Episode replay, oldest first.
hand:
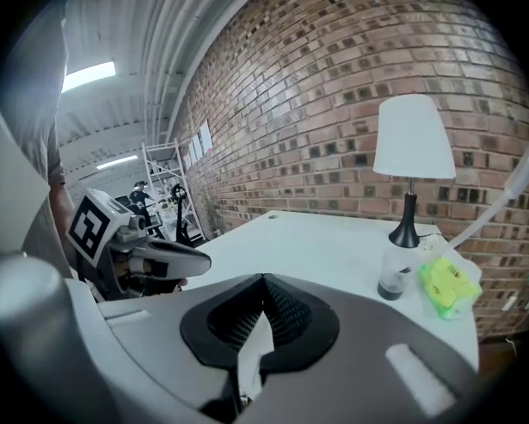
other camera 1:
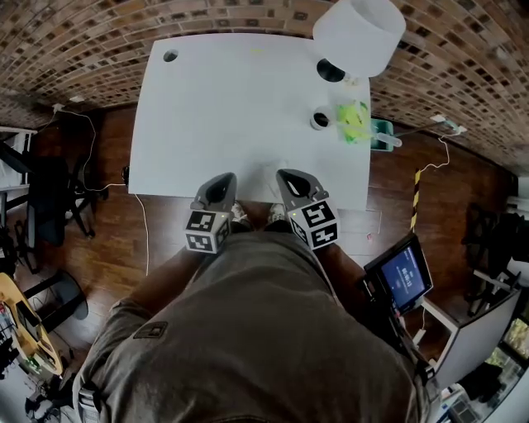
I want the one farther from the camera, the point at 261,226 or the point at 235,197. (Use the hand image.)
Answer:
the point at 235,197
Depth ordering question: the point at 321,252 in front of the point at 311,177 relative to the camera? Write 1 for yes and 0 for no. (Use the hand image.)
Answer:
1
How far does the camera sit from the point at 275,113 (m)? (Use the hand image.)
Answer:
0.574 m
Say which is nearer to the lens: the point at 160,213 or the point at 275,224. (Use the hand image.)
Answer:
the point at 275,224
